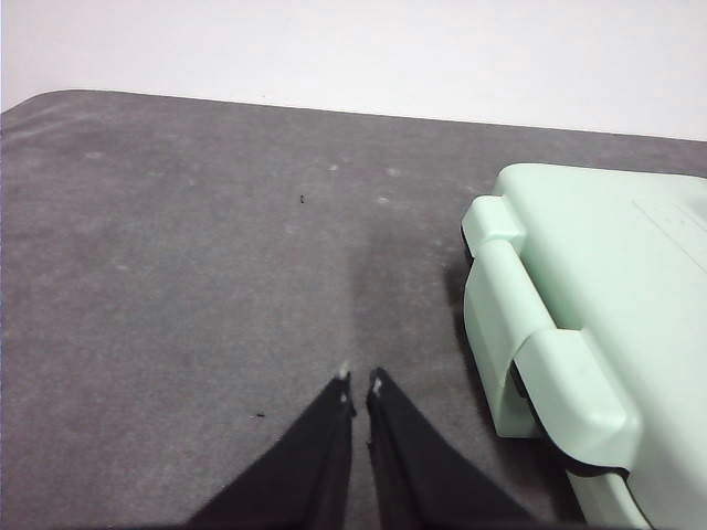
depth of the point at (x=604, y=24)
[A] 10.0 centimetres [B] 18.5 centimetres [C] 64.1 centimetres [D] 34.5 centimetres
C
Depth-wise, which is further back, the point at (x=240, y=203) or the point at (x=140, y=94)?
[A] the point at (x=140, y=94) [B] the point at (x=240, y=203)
A
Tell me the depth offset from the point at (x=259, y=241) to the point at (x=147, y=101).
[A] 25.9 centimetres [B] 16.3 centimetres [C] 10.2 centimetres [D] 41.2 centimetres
A
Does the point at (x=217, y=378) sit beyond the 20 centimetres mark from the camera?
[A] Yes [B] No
A
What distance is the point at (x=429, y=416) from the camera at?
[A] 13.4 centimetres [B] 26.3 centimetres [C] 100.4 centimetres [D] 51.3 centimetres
B
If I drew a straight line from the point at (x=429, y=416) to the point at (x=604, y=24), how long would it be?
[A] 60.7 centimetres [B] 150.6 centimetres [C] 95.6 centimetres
A
